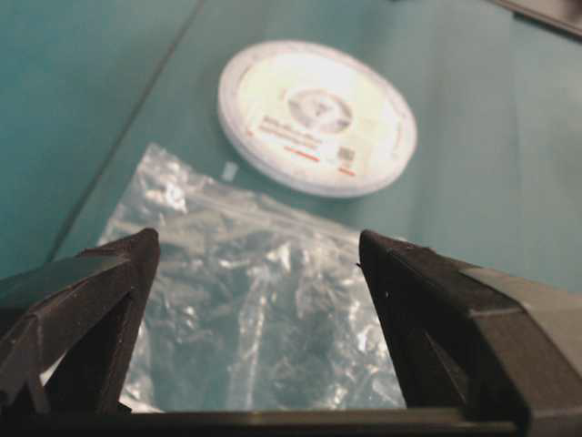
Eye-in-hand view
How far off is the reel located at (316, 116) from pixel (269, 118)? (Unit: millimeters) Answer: 43mm
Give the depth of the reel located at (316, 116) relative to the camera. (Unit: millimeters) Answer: 486mm
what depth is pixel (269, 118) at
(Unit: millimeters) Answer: 471mm
